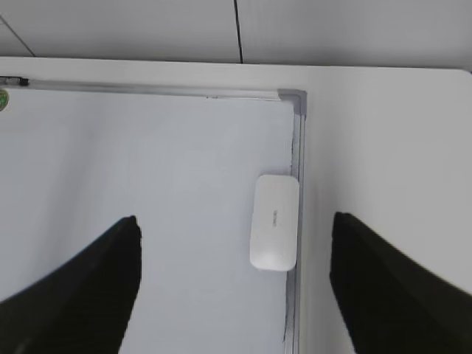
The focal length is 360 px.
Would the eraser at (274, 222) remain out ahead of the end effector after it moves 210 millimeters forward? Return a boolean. true
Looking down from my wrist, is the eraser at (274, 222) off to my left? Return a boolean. false
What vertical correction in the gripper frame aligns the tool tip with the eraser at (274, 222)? down by 211 millimeters
